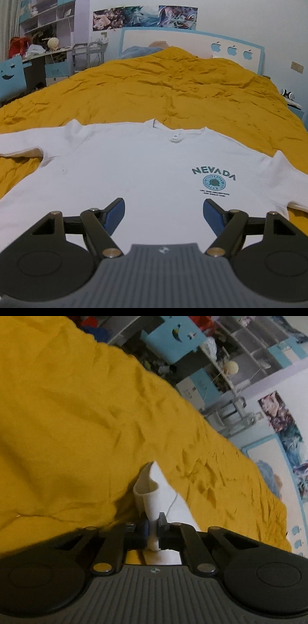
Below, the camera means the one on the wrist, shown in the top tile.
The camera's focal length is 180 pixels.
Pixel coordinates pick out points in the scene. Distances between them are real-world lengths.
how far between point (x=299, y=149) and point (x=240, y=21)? 158.1 centimetres
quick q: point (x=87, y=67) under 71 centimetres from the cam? nope
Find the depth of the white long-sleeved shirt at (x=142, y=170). 35.5 centimetres
